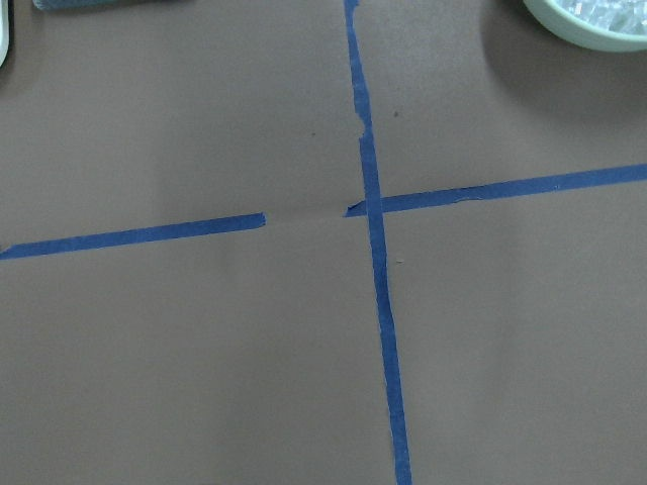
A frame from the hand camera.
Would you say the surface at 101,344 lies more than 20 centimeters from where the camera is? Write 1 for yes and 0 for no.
1
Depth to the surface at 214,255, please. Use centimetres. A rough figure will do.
31 centimeters.
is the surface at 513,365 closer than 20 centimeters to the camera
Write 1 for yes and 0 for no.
0
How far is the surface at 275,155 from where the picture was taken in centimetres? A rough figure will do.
31 centimeters.
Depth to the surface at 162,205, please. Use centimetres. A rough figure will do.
32 centimeters.
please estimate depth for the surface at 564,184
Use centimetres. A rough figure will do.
29 centimeters.
